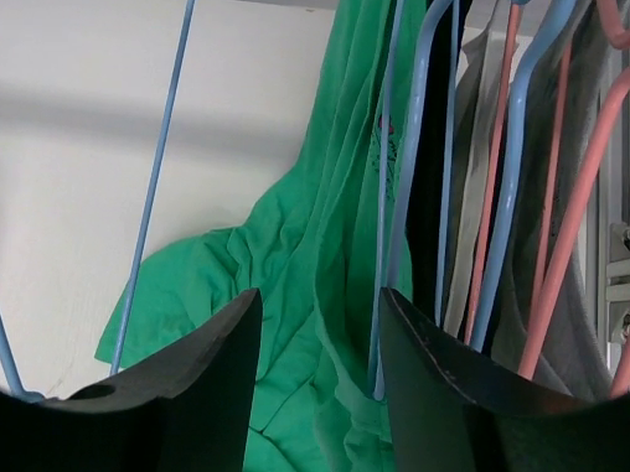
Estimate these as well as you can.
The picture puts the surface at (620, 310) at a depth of 0.46 m.
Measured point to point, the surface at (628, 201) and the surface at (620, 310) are 0.12 m apart.
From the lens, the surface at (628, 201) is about 0.50 m away.
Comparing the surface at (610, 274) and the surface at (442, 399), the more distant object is the surface at (610, 274).
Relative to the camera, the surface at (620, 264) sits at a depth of 0.46 m.
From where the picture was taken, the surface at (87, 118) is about 0.56 m away.
